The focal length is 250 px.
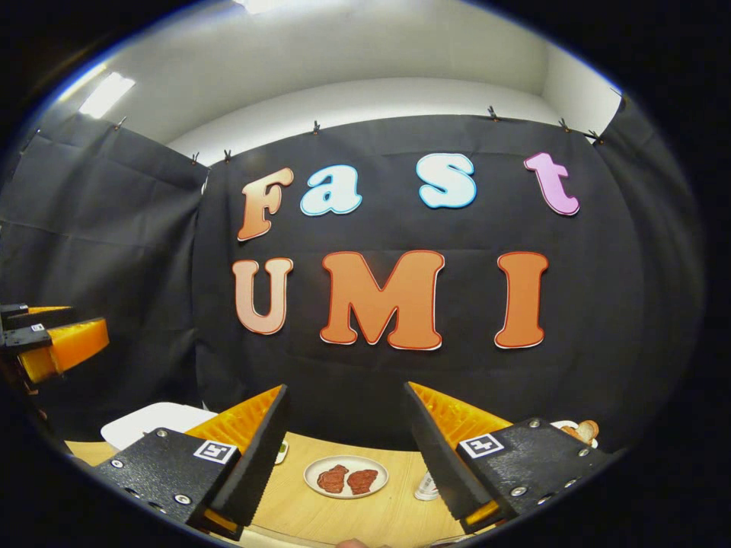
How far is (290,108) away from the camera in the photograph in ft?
3.63

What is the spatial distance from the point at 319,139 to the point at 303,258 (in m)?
0.62

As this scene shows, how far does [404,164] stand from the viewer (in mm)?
774

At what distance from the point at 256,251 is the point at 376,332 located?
1.861 feet

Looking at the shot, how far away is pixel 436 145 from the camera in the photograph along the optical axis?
0.76m

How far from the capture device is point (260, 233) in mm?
881

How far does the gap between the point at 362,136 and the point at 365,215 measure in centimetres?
43.1

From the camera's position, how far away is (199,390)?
88.8 centimetres

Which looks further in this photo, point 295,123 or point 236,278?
point 295,123

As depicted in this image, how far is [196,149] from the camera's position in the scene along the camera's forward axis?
46.51 inches

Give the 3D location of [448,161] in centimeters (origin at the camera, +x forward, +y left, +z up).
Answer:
(73.3, -29.9, 43.8)

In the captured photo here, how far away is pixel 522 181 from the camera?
2.165 ft

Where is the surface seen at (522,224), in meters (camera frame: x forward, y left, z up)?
(0.644, -0.502, 0.176)

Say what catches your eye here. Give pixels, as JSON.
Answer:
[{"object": "small plate", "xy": [346, 477]}]

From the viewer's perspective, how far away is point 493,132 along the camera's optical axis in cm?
71.7

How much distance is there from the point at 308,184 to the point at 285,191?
0.341 feet

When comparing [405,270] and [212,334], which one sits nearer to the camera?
[405,270]

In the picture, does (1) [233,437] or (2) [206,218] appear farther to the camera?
(2) [206,218]
